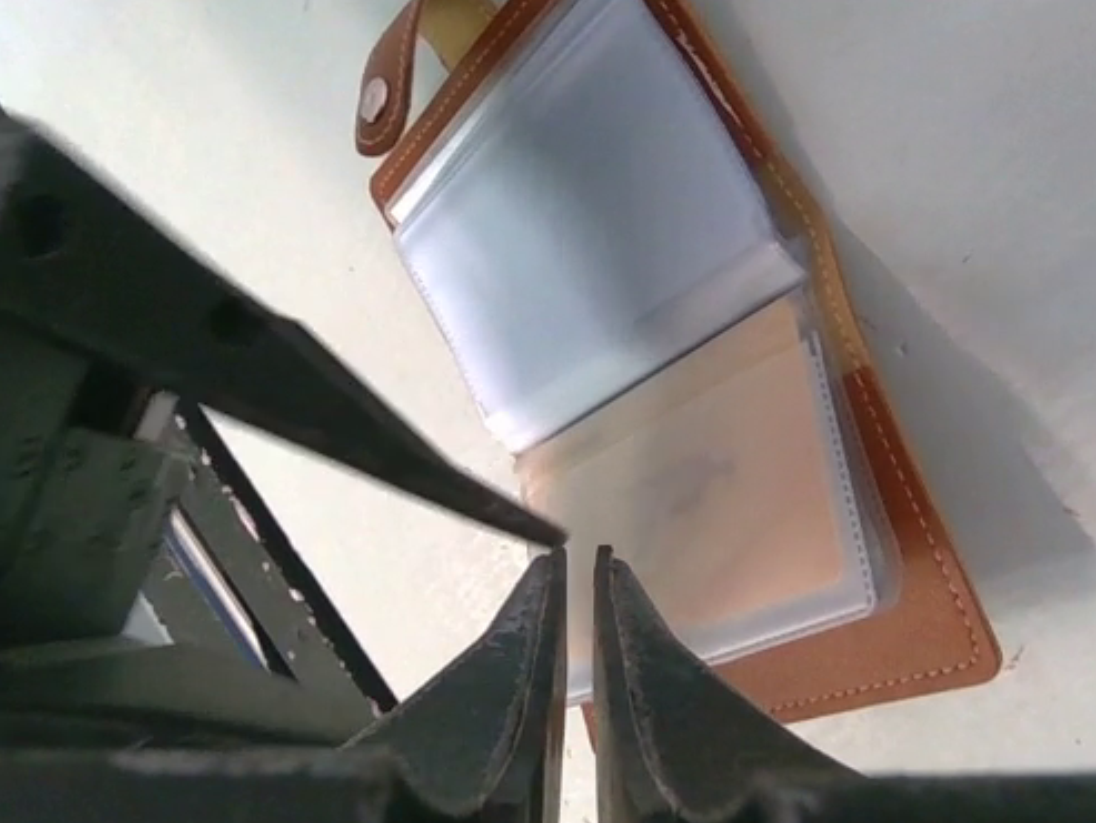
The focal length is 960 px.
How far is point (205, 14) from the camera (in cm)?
26.9
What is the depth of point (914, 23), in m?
0.154
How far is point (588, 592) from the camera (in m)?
0.214
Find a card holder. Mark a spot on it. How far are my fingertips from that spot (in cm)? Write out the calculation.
Where the fingertips would meet: at (578, 574), depth ~ 14.9 cm
Card holder: at (616, 243), depth ~ 19.5 cm
Forward = object depth - fingertip depth = 19.5 - 14.9 = 4.6 cm
Right of the fingertips ~ 0.7 cm
Down from the fingertips ~ -6.2 cm
Distance = sqrt(forward**2 + right**2 + down**2) = sqrt(4.6**2 + 0.7**2 + (-6.2)**2) = 7.8 cm
